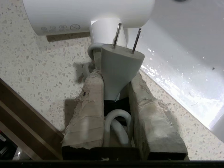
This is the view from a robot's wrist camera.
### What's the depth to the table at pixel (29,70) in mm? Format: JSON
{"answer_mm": 184}

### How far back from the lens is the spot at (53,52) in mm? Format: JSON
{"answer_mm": 185}

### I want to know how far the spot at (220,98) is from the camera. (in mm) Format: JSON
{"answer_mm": 329}

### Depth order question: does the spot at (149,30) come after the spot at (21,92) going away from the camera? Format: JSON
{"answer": true}

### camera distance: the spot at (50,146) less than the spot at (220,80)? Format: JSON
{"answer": false}

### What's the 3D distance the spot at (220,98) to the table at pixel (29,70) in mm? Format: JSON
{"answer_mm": 368}

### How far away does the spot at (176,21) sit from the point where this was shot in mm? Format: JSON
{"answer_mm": 342}

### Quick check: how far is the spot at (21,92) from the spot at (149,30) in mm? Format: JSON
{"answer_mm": 284}

